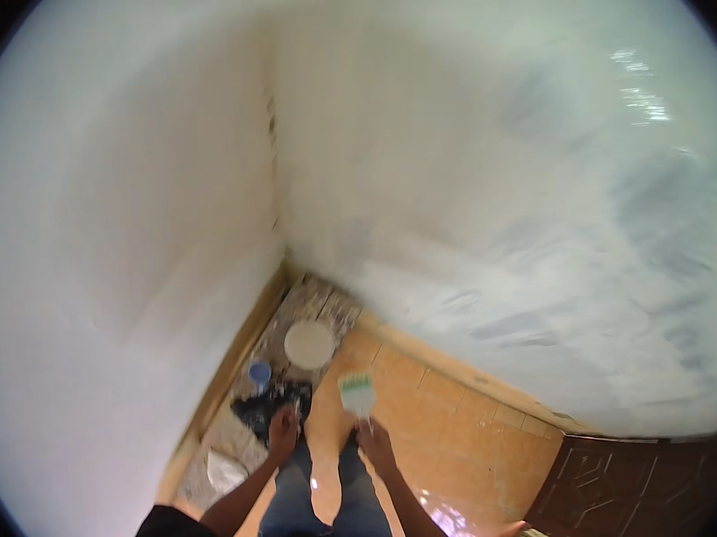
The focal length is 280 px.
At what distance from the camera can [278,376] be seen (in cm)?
84.5

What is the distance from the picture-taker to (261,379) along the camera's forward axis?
2.677 feet

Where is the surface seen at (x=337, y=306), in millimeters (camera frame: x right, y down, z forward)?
(-73, 132, 966)

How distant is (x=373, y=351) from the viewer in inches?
55.91

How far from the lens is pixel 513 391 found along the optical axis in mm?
1127

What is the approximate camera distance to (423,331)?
980 millimetres

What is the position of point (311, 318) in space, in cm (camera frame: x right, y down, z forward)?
(-16.6, 17.3, 94.4)

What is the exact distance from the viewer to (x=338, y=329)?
95.7 centimetres

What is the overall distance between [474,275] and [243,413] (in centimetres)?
80.3

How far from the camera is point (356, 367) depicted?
1.375 meters

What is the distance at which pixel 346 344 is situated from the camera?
4.617 ft

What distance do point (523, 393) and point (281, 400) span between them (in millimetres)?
1106

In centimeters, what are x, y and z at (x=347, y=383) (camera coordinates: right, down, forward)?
(-2.3, 23.7, 53.5)

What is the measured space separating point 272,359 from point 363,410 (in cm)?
47.0

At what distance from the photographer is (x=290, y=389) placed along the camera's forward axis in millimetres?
823
